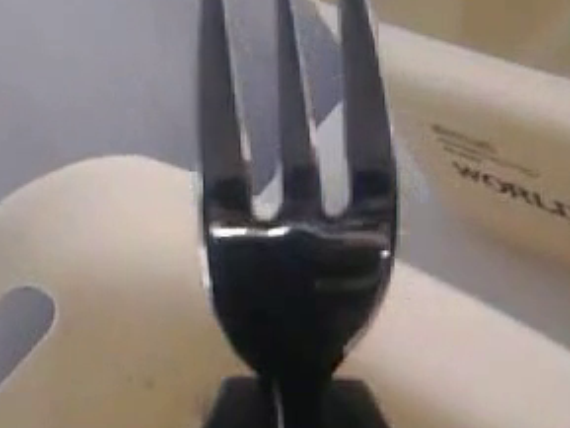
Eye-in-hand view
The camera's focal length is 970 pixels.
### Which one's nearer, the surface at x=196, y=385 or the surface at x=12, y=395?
surface at x=12, y=395

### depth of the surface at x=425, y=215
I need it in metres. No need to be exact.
0.44

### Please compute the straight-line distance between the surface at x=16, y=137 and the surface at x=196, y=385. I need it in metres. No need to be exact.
0.15

